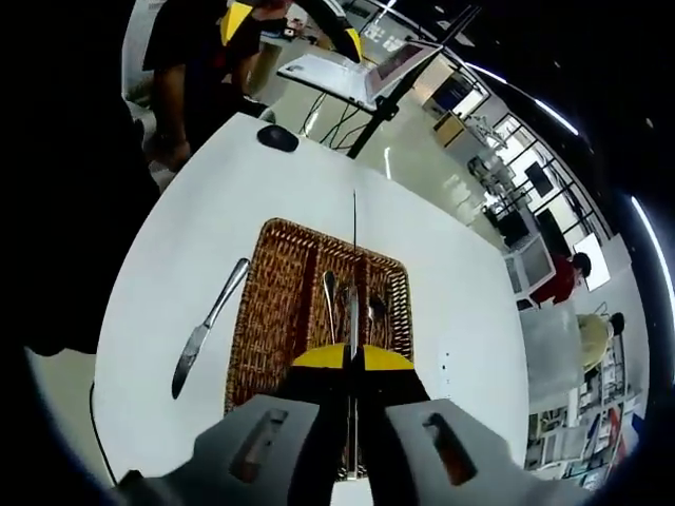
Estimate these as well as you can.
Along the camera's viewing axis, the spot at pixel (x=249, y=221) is 337 millimeters out.
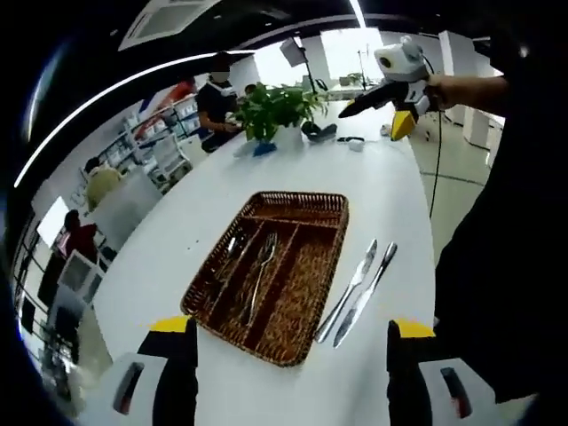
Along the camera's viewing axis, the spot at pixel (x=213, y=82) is 1017 millimeters out.
